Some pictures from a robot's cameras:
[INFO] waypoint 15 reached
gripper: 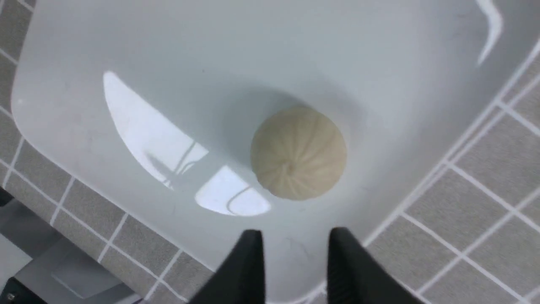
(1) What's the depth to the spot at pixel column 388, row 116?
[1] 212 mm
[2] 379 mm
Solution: 1
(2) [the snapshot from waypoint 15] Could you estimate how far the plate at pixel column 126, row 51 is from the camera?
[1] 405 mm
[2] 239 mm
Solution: 2
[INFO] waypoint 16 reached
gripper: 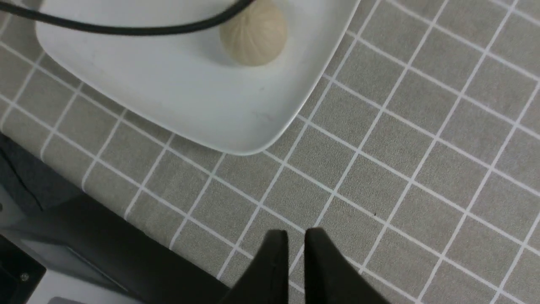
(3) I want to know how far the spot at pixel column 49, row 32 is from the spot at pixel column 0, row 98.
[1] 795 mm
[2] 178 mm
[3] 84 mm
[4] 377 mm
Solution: 3
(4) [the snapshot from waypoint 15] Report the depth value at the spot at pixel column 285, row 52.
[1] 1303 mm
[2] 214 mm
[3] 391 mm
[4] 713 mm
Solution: 2
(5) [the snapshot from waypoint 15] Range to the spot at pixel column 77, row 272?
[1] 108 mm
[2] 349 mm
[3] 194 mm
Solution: 2
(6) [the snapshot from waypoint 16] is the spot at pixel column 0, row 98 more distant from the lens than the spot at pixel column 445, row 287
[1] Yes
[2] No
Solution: 1
